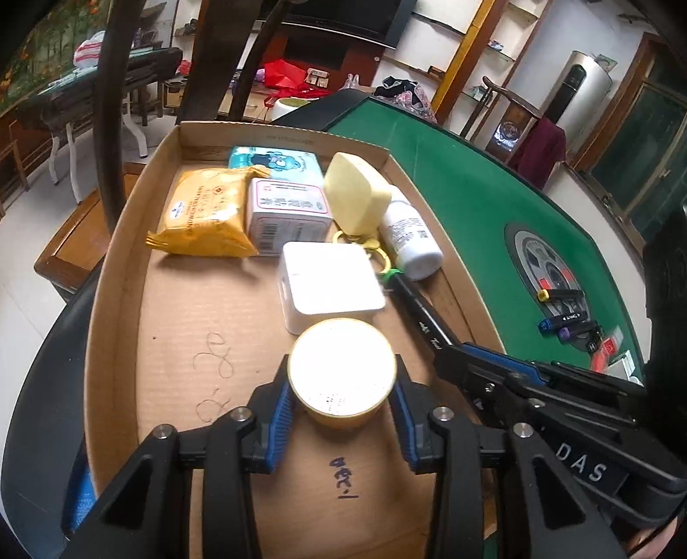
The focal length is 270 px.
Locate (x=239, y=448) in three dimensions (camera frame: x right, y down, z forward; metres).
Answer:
(-0.030, 0.048, 0.062)

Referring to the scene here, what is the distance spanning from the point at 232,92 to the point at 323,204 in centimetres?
221.4

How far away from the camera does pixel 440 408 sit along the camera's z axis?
0.08m

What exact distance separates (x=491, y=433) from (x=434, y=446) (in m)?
0.02

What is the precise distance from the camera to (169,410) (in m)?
0.10

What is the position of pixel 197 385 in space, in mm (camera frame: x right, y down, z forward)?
(-70, 49, 108)

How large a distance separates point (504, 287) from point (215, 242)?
0.27m

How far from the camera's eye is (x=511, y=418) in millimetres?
81

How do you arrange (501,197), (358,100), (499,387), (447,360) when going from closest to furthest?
(499,387) < (447,360) < (501,197) < (358,100)

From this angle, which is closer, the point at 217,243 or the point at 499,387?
the point at 499,387

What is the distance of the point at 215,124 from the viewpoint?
0.18 metres

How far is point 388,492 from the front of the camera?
104 millimetres

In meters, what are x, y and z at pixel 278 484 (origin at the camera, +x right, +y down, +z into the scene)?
(-0.029, 0.091, 0.094)

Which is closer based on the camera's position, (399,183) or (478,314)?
(478,314)

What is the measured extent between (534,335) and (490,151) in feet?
4.15

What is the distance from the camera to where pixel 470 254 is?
10.39 inches

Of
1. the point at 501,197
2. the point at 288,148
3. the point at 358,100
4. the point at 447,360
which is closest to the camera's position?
the point at 447,360

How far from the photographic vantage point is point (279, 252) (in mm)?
161

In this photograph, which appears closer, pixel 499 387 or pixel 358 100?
pixel 499 387

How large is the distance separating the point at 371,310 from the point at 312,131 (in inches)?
6.84

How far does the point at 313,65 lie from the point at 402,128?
6.482 ft

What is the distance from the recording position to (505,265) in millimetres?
279

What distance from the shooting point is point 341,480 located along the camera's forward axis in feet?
0.34
